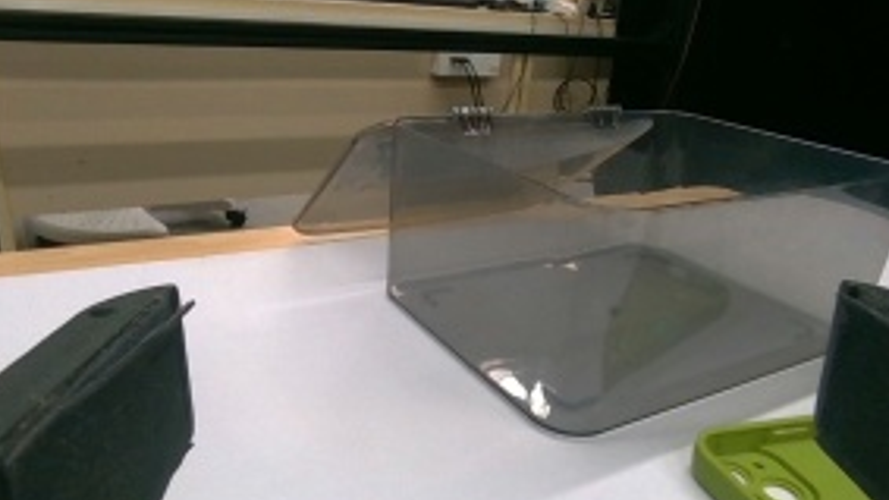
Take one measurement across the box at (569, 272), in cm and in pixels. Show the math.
Physical span ≈ 25.6 cm
Edges: (387, 281), (883, 259)
Span in the image = √((883 - 387)² + (281 - 259)²) = 496 px
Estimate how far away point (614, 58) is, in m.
1.495
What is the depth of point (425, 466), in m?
0.253
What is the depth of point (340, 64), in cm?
147.4
